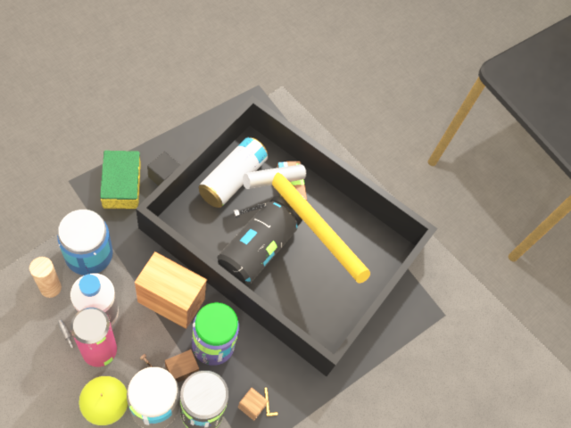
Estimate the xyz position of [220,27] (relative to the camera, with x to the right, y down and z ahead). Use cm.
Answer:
(-21.5, -62.0, 235.8)

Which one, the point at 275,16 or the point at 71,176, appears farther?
the point at 275,16

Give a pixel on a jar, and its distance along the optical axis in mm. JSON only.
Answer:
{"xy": [260, 240], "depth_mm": 1145}

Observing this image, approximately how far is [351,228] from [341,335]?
198mm

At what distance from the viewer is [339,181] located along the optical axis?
1.263 meters

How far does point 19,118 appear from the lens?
6.906 feet

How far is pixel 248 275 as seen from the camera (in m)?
1.130

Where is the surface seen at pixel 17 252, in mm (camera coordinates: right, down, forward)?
(-724, 105, 1919)

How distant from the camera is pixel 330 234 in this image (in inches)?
42.94

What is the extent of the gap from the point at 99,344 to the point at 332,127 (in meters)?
1.384

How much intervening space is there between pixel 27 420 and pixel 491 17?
2.119 metres

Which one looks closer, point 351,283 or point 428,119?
point 351,283

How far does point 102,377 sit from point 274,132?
0.522 m

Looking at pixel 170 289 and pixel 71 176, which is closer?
pixel 170 289

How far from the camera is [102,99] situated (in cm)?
217.2

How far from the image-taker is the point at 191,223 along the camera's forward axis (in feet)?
3.998

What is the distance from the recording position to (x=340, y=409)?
111.3 cm

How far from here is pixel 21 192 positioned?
2.000 metres
